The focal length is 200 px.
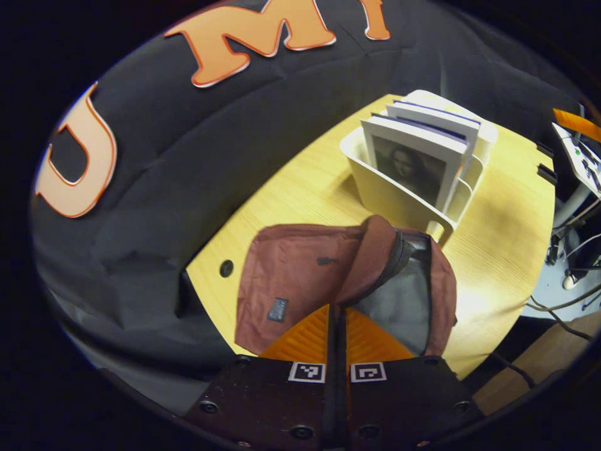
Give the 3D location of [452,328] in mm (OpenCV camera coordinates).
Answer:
(275, 222, 246)

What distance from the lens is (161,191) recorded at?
0.366 meters

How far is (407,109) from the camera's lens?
9.63 inches

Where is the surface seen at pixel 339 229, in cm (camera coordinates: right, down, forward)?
(7.0, 0.8, 35.2)

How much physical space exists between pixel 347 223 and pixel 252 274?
250mm

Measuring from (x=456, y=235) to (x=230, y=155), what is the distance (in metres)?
0.557

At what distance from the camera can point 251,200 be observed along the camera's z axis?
623mm

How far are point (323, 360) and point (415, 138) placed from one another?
11.05 inches

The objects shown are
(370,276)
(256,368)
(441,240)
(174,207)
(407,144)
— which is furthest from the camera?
(174,207)

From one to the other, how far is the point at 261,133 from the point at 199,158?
174mm

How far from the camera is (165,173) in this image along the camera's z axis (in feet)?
1.141

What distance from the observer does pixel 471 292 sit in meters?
0.261

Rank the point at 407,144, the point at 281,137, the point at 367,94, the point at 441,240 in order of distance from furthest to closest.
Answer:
the point at 367,94
the point at 281,137
the point at 441,240
the point at 407,144

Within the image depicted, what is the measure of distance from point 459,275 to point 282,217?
458mm

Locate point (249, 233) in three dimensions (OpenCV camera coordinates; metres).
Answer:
(-0.145, 0.024, 0.556)

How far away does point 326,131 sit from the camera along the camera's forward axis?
0.636m

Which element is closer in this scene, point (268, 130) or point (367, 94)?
point (268, 130)

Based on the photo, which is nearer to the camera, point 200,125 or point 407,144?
point 407,144

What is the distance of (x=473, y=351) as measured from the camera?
19.5cm

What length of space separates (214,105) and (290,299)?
0.466 metres

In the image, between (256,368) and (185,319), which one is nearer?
(256,368)

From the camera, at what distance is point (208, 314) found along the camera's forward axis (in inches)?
18.41

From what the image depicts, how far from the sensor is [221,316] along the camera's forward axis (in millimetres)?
453
